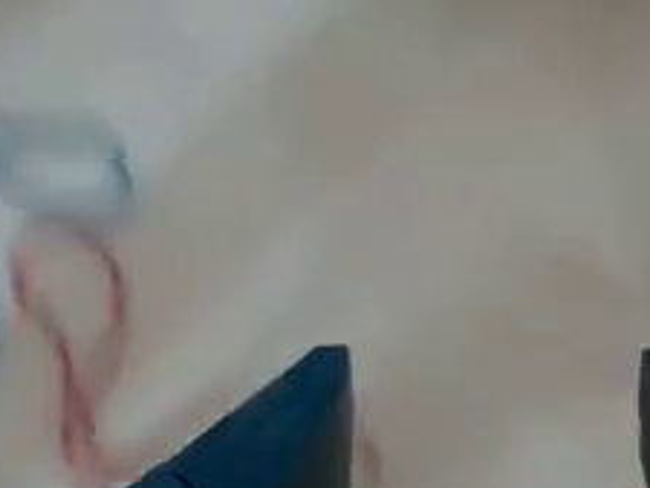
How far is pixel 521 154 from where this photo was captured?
30.8 cm

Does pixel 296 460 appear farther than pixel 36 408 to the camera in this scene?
No

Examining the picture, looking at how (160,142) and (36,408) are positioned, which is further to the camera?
(160,142)

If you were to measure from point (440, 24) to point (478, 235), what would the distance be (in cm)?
7.9

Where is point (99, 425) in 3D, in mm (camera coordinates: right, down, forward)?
(-65, 53, 279)

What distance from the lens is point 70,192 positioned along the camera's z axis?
0.30 m

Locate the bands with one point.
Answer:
(18, 284)

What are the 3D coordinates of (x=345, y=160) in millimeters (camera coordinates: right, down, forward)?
(7, -28, 307)

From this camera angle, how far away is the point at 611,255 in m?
0.30

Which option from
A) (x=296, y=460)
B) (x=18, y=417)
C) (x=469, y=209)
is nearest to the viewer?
(x=296, y=460)

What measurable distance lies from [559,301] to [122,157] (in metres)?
0.15

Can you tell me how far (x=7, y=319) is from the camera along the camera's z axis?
0.29 metres

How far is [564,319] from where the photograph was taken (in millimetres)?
290

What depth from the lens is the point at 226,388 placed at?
282 mm

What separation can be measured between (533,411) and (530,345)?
20 millimetres

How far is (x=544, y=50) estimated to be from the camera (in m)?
0.32

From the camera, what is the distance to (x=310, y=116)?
0.31m

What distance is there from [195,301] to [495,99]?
12.1 cm
